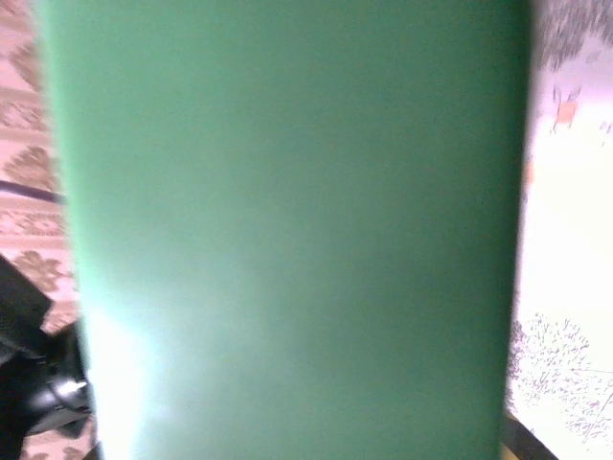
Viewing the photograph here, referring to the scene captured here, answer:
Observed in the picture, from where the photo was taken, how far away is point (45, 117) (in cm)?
49.7

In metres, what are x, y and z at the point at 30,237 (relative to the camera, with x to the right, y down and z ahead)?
(-0.376, 0.010, 0.498)

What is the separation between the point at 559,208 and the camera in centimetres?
21.1

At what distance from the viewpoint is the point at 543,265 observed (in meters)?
0.218

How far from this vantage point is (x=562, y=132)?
212 millimetres

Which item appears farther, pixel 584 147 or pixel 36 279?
pixel 36 279

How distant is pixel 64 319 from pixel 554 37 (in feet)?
2.054

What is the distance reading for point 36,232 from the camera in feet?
1.645

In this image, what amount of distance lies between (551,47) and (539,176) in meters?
0.077

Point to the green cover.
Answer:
(287,230)

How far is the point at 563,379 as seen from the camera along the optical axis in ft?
0.673

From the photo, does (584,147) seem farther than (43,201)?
No

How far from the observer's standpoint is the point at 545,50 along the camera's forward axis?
0.222 meters

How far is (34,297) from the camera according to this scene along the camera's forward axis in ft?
0.709

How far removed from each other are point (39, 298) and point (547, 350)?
299 millimetres

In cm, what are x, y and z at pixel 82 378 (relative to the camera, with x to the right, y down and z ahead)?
(-12.2, 8.0, 19.9)

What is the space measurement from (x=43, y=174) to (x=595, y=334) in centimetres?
61.1

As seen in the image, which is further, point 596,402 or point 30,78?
point 30,78
